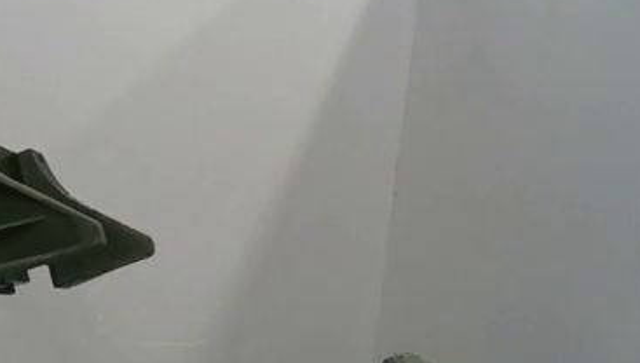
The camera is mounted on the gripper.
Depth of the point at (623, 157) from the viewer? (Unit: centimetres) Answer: In this image, the depth of the point at (623, 157) is roughly 78 centimetres.
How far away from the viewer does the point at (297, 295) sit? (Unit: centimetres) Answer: The point at (297, 295) has a depth from the camera of 103 centimetres.
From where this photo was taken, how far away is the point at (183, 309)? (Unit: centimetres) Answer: From the lens, the point at (183, 309) is about 95 centimetres away.
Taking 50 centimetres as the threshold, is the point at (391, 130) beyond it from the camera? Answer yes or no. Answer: yes
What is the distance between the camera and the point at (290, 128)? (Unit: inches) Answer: The point at (290, 128) has a depth from the camera of 38 inches.
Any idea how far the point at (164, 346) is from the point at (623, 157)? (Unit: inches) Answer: Measured point to point, the point at (164, 346) and the point at (623, 157) are 22 inches apart.
